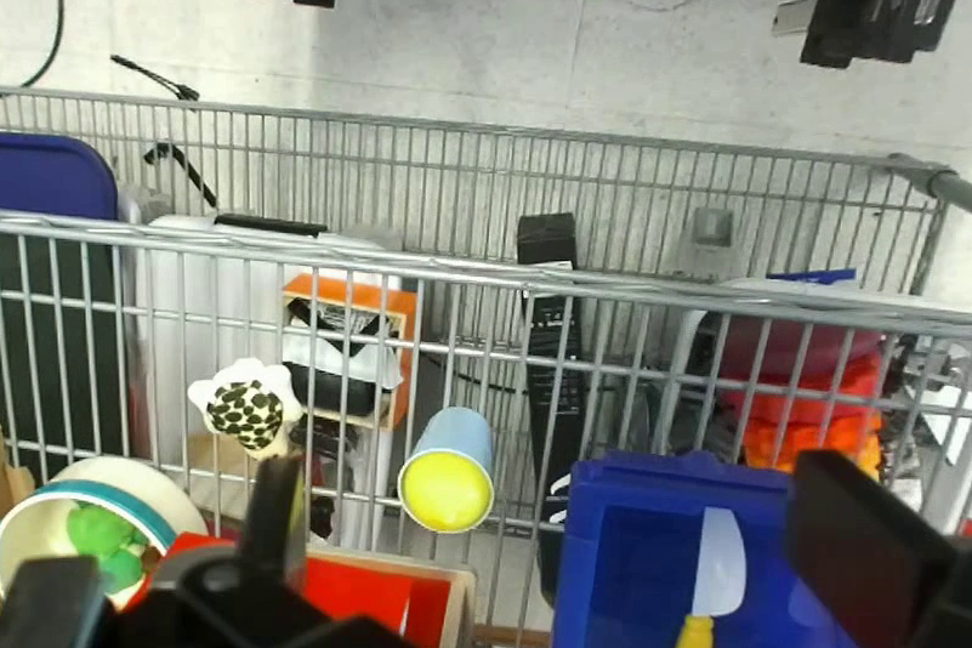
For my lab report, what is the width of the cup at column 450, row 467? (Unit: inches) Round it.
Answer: 2
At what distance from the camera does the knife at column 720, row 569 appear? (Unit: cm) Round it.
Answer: 49
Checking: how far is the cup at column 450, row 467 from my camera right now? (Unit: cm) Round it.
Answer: 44
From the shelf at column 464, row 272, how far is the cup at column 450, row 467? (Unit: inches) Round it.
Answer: 4
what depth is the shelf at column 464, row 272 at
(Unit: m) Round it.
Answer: 0.48
